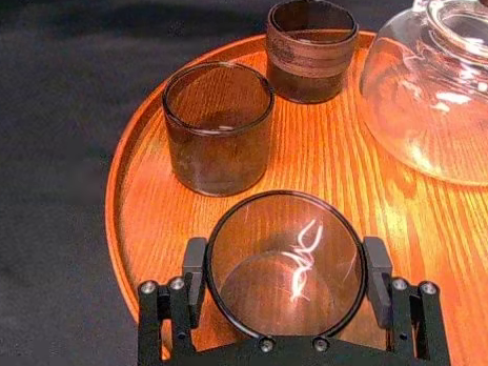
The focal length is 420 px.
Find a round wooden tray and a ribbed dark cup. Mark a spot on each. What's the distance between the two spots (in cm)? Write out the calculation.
Round wooden tray: at (479, 237), depth ≈ 25.3 cm
Ribbed dark cup: at (310, 51), depth ≈ 29.8 cm
Gap in the image plane ≈ 15.8 cm
Depth gap = 29.8 - 25.3 = 4.5 cm
Distance = √(gap in the image plane² + depth gap²) = √(15.8² + 4.5²) = 16.4 cm
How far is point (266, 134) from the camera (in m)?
0.249
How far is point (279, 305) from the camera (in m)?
0.192
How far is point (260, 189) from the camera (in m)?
0.272
